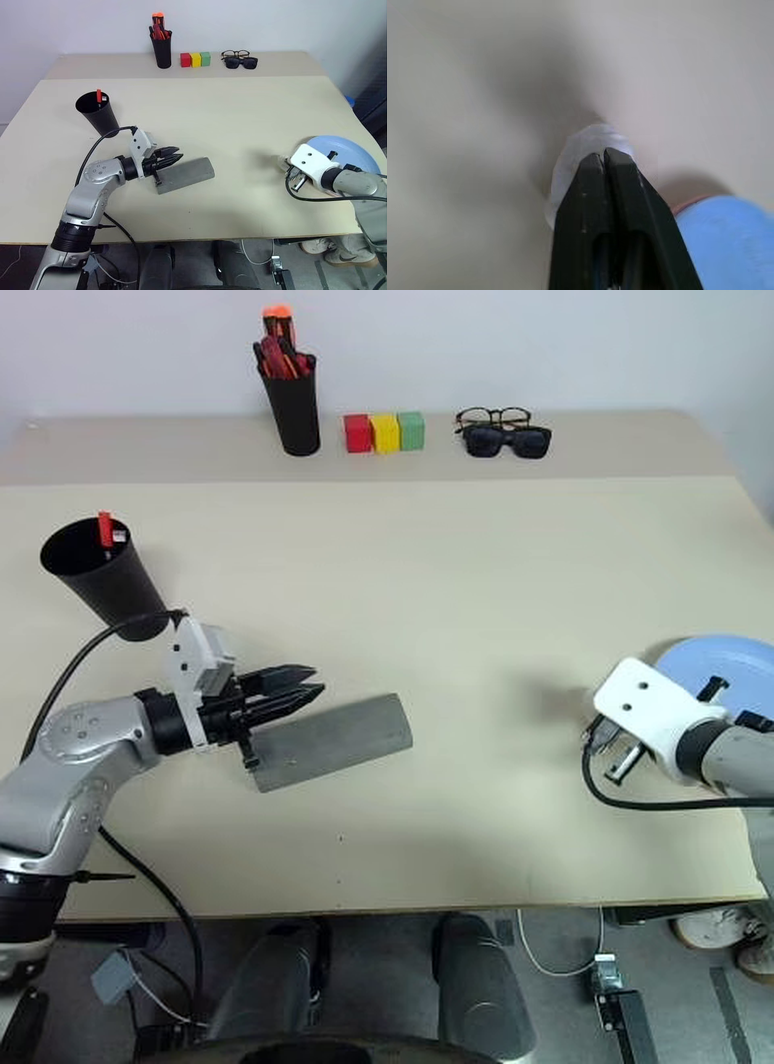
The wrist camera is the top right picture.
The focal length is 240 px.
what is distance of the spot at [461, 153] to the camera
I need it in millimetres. 108mm.
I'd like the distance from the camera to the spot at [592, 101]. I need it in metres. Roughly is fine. 0.15m.
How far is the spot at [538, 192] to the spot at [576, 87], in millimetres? 65mm.
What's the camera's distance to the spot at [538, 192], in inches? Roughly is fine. 5in.
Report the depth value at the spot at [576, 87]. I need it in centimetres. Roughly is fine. 14cm.
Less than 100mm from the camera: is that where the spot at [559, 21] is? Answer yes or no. No.
